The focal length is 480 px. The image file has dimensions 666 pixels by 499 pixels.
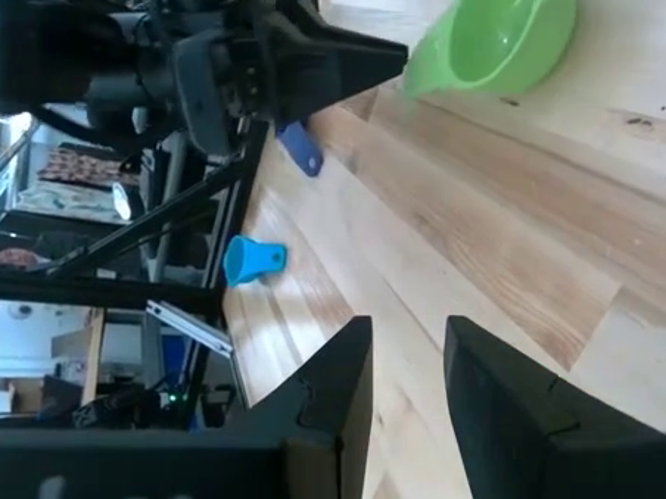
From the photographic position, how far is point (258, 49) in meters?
0.257

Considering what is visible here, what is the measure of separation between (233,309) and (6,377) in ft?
12.444

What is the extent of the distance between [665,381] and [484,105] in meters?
0.173

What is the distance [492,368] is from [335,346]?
2.8cm

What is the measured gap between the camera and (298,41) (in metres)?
0.259

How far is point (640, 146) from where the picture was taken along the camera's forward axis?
0.593 feet

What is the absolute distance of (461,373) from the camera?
0.088 m

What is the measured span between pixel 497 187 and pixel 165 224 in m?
0.543

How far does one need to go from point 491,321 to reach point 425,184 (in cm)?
10.9

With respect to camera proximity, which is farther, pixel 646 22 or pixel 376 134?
pixel 376 134

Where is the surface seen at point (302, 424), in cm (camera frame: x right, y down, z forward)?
(-0.4, 2.2, 6.0)

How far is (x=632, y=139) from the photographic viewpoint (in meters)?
0.184

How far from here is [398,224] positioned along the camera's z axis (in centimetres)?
33.5

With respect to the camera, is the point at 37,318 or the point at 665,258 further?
the point at 37,318

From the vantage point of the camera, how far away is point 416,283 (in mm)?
305

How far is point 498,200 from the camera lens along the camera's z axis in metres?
0.248

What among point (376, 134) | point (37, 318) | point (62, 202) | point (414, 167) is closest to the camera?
point (414, 167)

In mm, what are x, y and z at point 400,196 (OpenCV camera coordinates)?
(48, -38, 338)

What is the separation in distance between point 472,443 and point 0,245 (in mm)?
3953

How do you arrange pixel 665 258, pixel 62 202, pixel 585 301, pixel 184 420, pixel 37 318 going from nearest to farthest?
pixel 665 258, pixel 585 301, pixel 184 420, pixel 37 318, pixel 62 202

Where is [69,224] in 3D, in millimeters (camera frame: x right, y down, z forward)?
(-1867, -177, 3519)

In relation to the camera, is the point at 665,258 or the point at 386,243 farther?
the point at 386,243

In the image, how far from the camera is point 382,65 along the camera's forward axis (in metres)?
0.276
